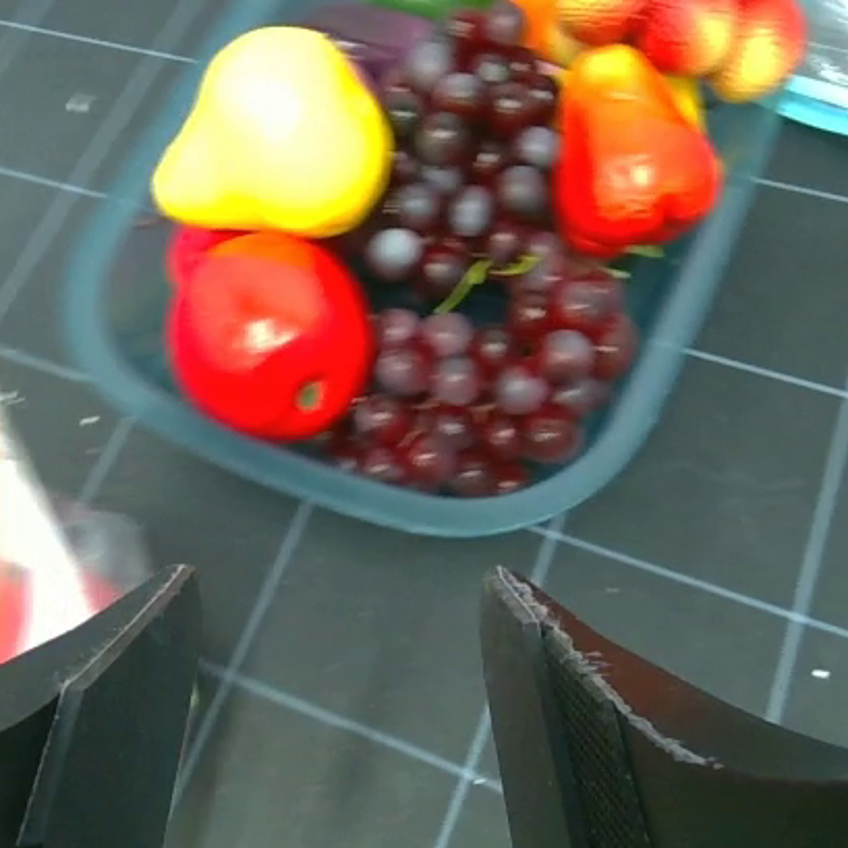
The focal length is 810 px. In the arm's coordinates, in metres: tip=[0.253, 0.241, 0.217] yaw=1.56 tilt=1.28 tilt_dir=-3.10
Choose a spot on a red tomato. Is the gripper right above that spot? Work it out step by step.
Red tomato: pixel (268, 322)
Where the gripper would land: (417, 731)
Offset right in the image ≈ -0.042 m
Offset up in the image ≈ 0.129 m
Image right, in the arm's axes = (cos(yaw), sin(yaw)) = (cos(1.56), sin(1.56)) = (0.011, 1.000)
Image up, in the arm's axes = (-sin(yaw), cos(yaw)) = (-1.000, 0.011)
Move = offset right × image right + offset up × image up = -0.042 × (0.011, 1.000) + 0.129 × (-1.000, 0.011) = (-0.129, -0.041) m
Goal = tip + move = (0.253, 0.241) + (-0.129, -0.041) = (0.124, 0.200) m
Distance to move = √((-0.129)² + (-0.041)²) = 0.135 m
Lined up (within 0.02 m)? 0.135 ≥ 0.02, so no
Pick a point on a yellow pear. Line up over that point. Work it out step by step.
Yellow pear: pixel (280, 146)
Where the gripper would land: (417, 731)
Offset right in the image ≈ -0.035 m
Offset up in the image ≈ 0.187 m
Image right, in the arm's axes = (cos(yaw), sin(yaw)) = (cos(1.56), sin(1.56)) = (0.011, 1.000)
Image up, in the arm's axes = (-sin(yaw), cos(yaw)) = (-1.000, 0.011)
Move = offset right × image right + offset up × image up = -0.035 × (0.011, 1.000) + 0.187 × (-1.000, 0.011) = (-0.187, -0.033) m
Goal = tip + move = (0.253, 0.241) + (-0.187, -0.033) = (0.066, 0.208) m
Distance to move = √((-0.187)² + (-0.033)²) = 0.190 m
Lined up to begin with (within 0.02 m)? 0.190 ≥ 0.02, so no
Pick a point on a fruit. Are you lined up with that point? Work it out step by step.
Fruit: pixel (766, 57)
Where the gripper would land: (417, 731)
Offset right in the image ≈ 0.148 m
Offset up in the image ≈ 0.239 m
Image right, in the arm's axes = (cos(yaw), sin(yaw)) = (cos(1.56), sin(1.56)) = (0.011, 1.000)
Image up, in the arm's axes = (-sin(yaw), cos(yaw)) = (-1.000, 0.011)
Move = offset right × image right + offset up × image up = 0.148 × (0.011, 1.000) + 0.239 × (-1.000, 0.011) = (-0.237, 0.151) m
Goal = tip + move = (0.253, 0.241) + (-0.237, 0.151) = (0.016, 0.392) m
Distance to move = √((-0.237)² + 0.151²) = 0.281 m
Lined up (within 0.02 m)? 0.281 ≥ 0.02, so no
